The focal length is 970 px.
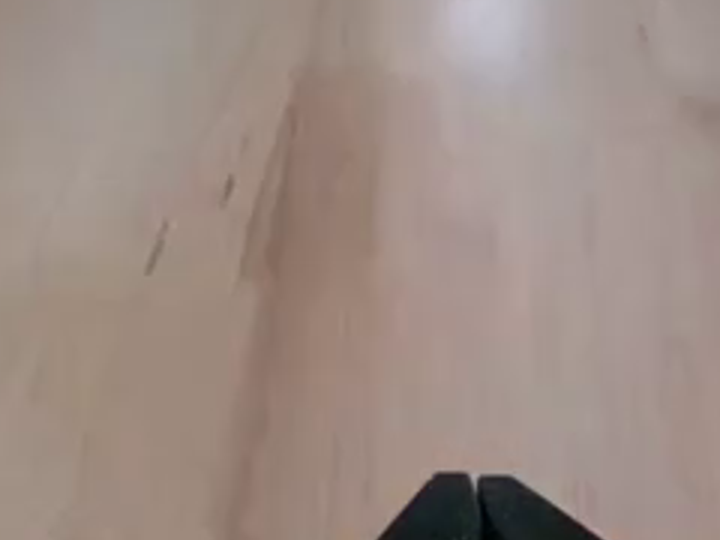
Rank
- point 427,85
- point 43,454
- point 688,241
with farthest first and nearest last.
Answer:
point 427,85 > point 688,241 > point 43,454

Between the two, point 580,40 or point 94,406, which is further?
point 580,40

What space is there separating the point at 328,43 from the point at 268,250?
3.01 inches

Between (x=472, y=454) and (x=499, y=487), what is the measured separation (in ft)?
0.190

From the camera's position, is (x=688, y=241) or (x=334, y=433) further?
(x=688, y=241)

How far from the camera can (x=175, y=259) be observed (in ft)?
0.604

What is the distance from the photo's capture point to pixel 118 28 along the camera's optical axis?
24.0cm

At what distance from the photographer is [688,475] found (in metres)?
0.157

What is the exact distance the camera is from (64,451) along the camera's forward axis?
151 mm

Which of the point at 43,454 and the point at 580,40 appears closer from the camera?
the point at 43,454

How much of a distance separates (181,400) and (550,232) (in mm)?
85

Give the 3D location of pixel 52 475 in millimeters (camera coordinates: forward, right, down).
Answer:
(147, -47, 31)

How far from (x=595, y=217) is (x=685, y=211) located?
0.070 feet

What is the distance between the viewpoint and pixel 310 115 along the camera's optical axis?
0.222 m

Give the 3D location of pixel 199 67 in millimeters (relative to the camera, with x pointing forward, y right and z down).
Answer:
(232, -37, -46)

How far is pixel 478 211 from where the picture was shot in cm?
20.3

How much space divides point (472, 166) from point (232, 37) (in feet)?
0.231

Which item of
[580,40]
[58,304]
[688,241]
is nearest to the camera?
[58,304]

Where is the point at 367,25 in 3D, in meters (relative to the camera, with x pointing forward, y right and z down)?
(0.253, 0.002, -0.061)

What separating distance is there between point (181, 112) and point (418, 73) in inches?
2.30

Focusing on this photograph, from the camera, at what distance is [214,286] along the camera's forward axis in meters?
0.180

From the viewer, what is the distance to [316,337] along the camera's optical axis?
173 millimetres

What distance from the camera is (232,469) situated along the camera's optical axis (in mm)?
151
